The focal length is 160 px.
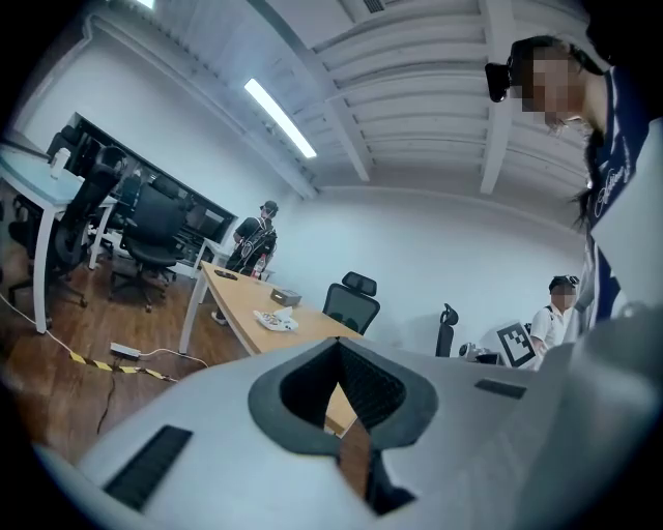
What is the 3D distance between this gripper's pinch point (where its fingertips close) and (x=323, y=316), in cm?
107.0

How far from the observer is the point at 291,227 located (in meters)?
2.989

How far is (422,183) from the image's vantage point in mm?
1837

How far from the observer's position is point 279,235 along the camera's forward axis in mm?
3085

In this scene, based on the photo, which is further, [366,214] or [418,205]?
[366,214]

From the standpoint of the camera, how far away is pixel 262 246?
1573 mm

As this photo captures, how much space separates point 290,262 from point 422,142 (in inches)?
104.58

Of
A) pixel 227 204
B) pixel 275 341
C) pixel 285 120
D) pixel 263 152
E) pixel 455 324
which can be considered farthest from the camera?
pixel 227 204

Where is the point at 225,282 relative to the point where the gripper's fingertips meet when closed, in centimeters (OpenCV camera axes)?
(-61.5, 5.8, 66.9)

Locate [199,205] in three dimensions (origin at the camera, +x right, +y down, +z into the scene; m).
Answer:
(-2.446, -1.048, 2.259)

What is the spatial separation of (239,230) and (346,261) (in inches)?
54.52

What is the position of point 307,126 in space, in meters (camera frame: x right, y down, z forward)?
(-0.407, -2.154, 1.999)

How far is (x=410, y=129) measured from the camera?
56.95 inches

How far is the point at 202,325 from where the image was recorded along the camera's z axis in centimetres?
131.2

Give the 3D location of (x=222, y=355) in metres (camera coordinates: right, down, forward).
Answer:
(-0.974, 0.823, 1.086)

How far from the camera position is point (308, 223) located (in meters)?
2.800

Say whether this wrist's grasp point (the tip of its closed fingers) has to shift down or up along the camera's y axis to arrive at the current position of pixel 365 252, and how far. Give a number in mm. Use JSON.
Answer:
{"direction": "up", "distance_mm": 193}

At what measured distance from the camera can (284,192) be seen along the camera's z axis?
3.241 meters

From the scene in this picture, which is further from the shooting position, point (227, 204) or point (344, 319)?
point (227, 204)

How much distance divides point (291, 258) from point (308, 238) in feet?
1.479

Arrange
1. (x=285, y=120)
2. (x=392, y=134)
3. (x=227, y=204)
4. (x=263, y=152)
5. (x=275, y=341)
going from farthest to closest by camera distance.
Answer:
(x=227, y=204), (x=263, y=152), (x=392, y=134), (x=285, y=120), (x=275, y=341)

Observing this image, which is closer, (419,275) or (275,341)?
(275,341)

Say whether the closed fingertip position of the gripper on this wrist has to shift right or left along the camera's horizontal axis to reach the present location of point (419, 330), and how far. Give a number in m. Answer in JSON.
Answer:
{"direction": "right", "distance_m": 0.896}

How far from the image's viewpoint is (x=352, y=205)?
2440 mm

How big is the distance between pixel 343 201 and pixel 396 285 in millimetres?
1665

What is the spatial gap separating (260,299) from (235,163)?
2.891 m

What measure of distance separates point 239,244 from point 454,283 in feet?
7.655
